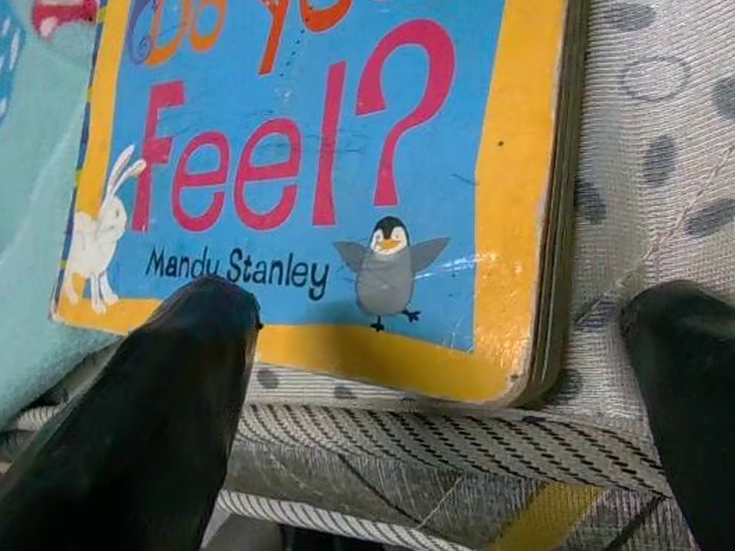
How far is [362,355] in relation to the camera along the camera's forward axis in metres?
0.112

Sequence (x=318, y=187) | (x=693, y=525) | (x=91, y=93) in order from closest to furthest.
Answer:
(x=693, y=525) → (x=318, y=187) → (x=91, y=93)

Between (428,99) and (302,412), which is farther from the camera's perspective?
(302,412)

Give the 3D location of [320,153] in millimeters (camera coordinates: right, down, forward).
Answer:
(-10, -26, 125)

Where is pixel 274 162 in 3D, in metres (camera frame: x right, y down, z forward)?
(-0.021, -0.026, 0.133)

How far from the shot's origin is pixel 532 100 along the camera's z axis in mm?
95

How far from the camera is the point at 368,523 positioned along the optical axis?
0.139m

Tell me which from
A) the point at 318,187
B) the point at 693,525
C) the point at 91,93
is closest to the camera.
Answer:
the point at 693,525

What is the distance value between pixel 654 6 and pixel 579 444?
0.079m

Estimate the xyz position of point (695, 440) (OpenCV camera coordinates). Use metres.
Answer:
(0.043, 0.021, 0.071)

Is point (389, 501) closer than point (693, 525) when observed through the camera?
No

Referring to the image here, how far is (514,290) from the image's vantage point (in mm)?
93

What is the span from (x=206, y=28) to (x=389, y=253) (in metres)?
0.087

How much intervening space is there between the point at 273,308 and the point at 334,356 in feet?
0.069

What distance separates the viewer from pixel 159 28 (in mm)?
165

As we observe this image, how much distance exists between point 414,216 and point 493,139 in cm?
2.0

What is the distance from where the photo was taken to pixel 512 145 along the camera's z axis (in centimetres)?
9.6

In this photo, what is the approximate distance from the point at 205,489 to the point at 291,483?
0.079m

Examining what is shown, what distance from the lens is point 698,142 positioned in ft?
0.304

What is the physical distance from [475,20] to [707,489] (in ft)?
0.276

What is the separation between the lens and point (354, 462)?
0.134m

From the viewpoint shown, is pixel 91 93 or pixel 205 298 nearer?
pixel 205 298

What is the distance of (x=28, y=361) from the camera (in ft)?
0.699
